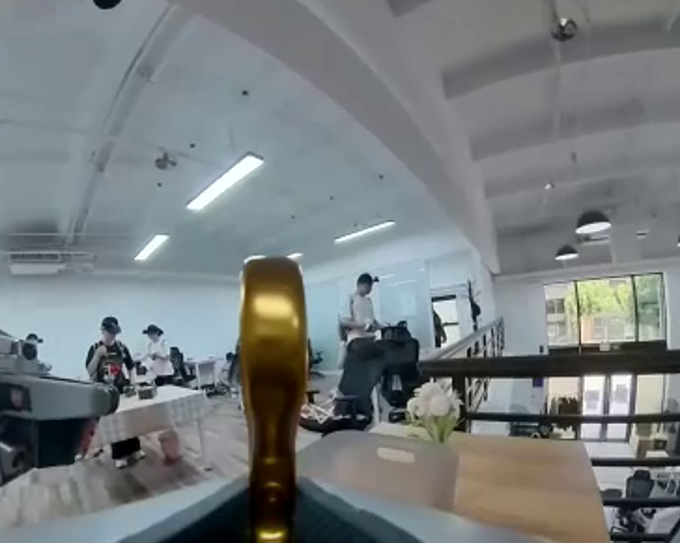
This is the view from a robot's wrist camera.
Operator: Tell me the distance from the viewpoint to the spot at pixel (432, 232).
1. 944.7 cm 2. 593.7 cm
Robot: 2
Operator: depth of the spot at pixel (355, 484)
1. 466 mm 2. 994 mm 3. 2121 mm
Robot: 1
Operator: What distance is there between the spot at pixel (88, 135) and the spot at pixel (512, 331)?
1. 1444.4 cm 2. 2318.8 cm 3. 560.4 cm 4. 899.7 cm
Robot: 4
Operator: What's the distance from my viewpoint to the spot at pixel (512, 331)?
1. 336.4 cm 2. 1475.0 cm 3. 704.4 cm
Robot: 3
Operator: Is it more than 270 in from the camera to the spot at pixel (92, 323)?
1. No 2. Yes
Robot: 1
